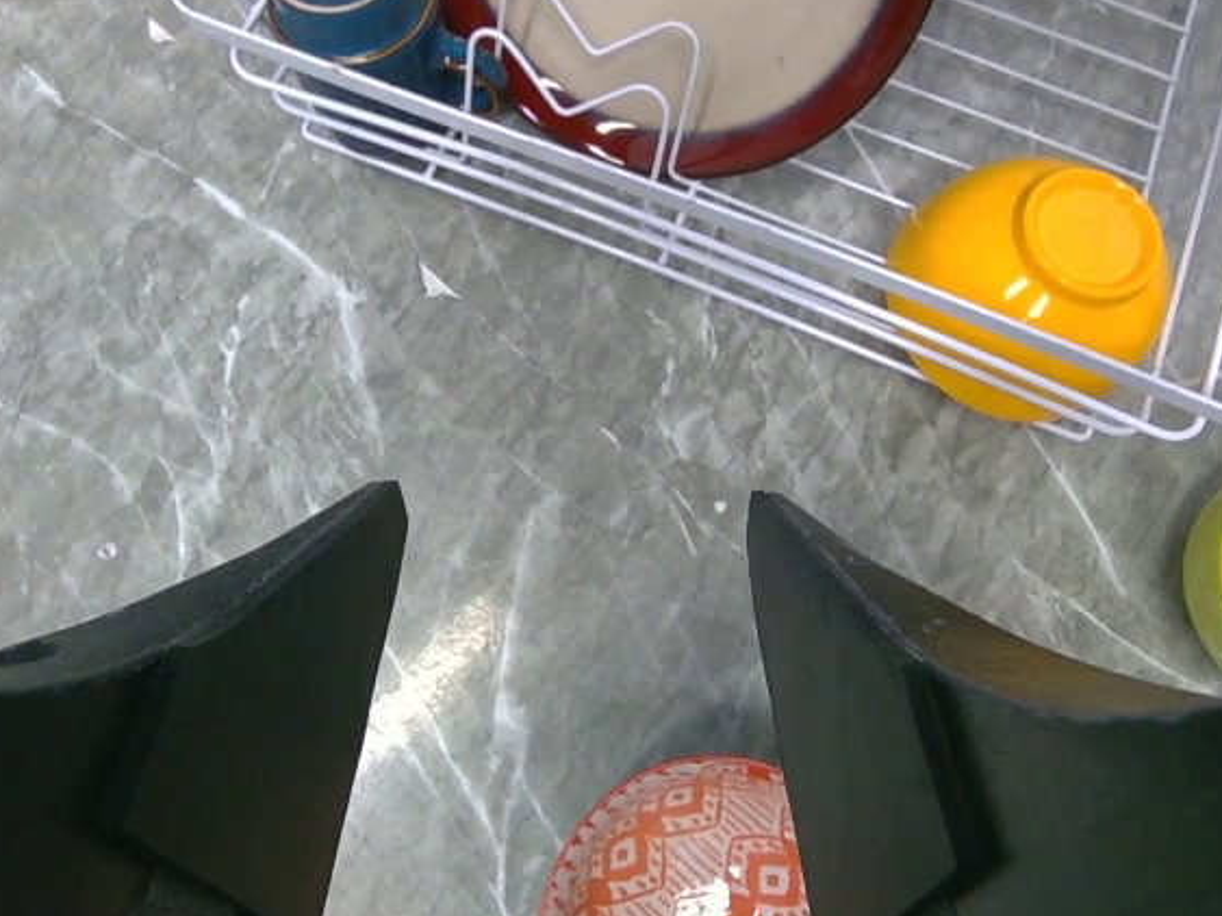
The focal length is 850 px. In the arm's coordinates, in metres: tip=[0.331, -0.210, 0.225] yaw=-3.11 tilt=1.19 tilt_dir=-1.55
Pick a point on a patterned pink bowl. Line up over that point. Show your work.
Patterned pink bowl: at (689, 843)
Where the gripper would land: (587, 606)
Error right in the image ≈ 0.039 m
Error up in the image ≈ -0.087 m
Image right, in the arm's axes = (cos(yaw), sin(yaw)) = (cos(-3.11), sin(-3.11)) = (-1.000, -0.032)
Image up, in the arm's axes = (-sin(yaw), cos(yaw)) = (0.032, -1.000)
Move = error right × image right + error up × image up = 0.039 × (-1.000, -0.032) + (-0.087) × (0.032, -1.000) = (-0.042, 0.086) m
Goal = tip + move = (0.331, -0.210) + (-0.042, 0.086) = (0.289, -0.124) m
Length of the move = √((-0.042)² + 0.086²) = 0.096 m
Lined up before the move (within 0.02 m)? 0.096 ≥ 0.02, so no
